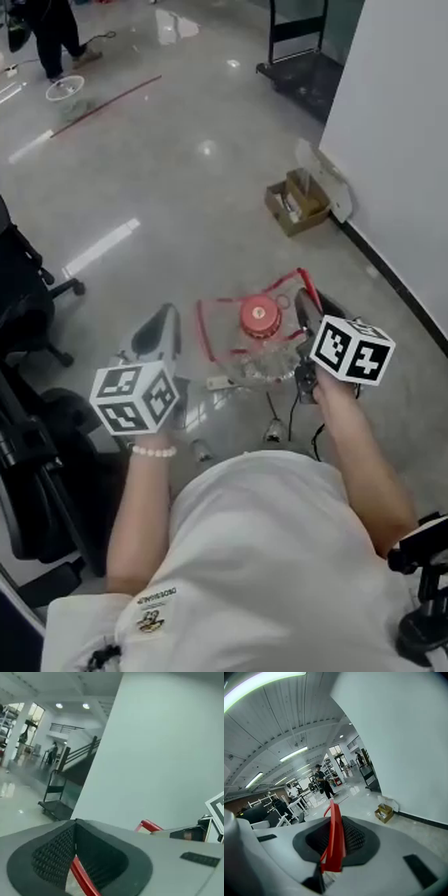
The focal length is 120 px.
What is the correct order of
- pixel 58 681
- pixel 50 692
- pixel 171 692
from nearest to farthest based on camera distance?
1. pixel 171 692
2. pixel 58 681
3. pixel 50 692

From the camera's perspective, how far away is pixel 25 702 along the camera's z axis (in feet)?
9.38

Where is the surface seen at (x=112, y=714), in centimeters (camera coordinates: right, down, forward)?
(4.2, -76.4, 122.6)

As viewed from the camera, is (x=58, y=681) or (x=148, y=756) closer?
(x=148, y=756)

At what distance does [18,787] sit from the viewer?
7.664 ft

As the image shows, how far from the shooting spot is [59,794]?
2.61 m

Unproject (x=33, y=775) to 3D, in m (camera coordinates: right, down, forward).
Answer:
(-2.231, -0.177, 2.980)

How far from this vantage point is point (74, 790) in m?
3.54

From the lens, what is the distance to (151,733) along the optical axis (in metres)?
1.11

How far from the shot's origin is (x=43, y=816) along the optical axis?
6.376ft

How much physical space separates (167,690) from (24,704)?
4.36 m

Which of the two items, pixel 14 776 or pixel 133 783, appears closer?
pixel 133 783

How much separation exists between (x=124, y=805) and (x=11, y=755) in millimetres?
4175

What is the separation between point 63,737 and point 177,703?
5.15 meters

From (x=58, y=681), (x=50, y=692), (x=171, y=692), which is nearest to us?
(x=171, y=692)

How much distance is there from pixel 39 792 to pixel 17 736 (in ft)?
7.75

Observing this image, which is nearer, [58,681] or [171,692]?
[171,692]

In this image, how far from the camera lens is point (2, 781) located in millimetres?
2095

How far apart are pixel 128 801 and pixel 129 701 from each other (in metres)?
1.04

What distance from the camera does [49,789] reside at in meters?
2.01

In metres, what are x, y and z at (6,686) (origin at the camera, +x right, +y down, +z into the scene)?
(-3.560, -3.501, 2.297)

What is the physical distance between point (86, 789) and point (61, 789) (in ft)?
4.32

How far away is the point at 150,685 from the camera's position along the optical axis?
3.648 feet
